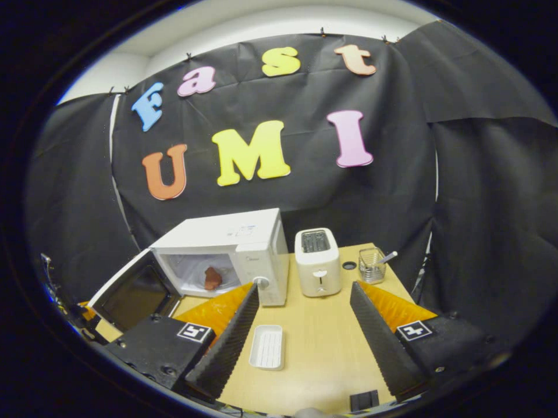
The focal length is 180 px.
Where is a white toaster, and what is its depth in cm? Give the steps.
Position in the image: (316, 250)
Opposite edges: (297, 265), (338, 259)
Apparent span = sqrt((338 - 297)^2 + (265 - 259)^2) = 41 px
Physical span: about 11.2 cm
Distance = focal length * physical span / apparent span = 180 * 11.2 / 41 = 49.2 cm
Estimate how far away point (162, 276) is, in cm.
44.6
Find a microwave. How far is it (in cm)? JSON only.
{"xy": [234, 244], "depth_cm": 43.1}
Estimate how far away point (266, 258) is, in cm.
41.5
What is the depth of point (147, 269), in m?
0.39
